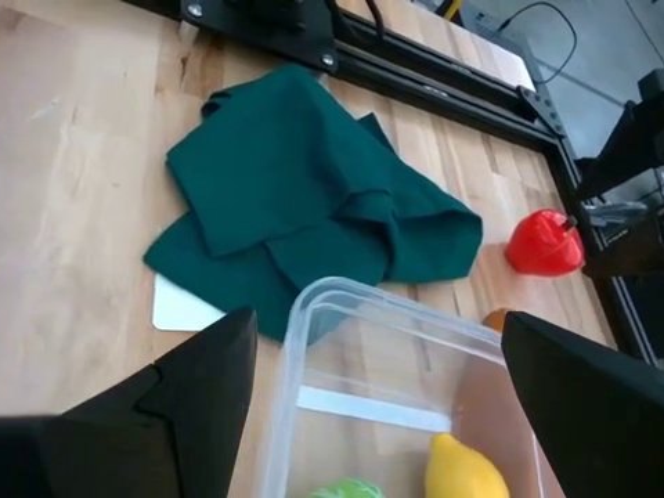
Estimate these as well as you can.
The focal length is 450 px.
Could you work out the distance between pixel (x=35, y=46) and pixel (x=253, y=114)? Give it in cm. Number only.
13.2
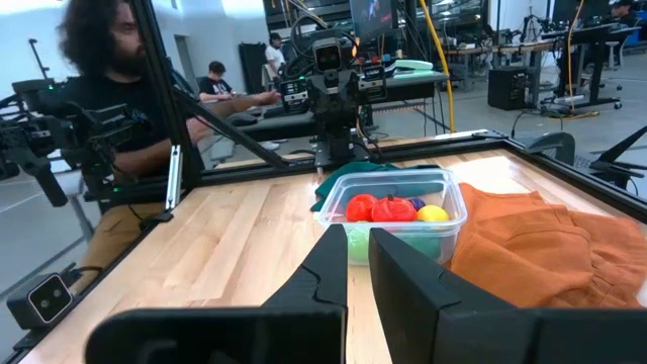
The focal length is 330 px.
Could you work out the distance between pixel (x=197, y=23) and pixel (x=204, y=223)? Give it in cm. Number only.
432.8
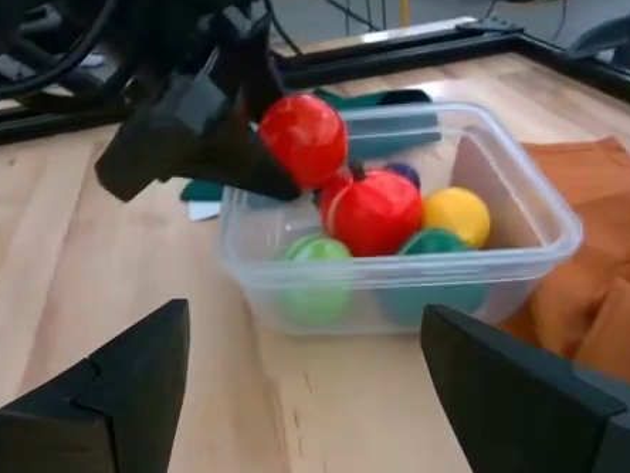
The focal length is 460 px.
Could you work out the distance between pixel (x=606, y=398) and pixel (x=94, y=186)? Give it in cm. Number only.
43.2
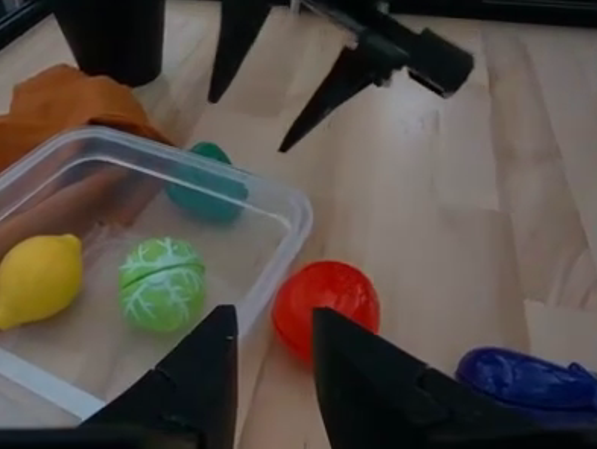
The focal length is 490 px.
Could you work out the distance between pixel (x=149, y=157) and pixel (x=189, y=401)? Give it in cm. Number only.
24.1
